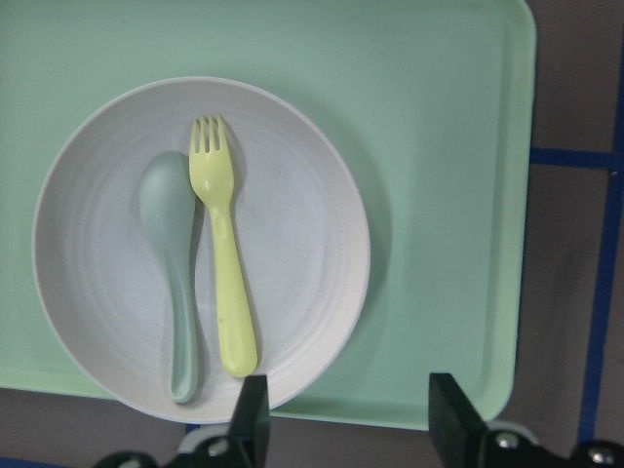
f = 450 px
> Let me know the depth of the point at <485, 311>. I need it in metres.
0.271 metres.
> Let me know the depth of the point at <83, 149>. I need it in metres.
0.262 metres.
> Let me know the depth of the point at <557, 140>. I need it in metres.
0.266 metres.
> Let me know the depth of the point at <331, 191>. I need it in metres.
0.261 metres.
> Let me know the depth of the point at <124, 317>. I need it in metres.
0.289 metres.
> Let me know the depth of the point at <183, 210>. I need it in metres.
0.273 metres.
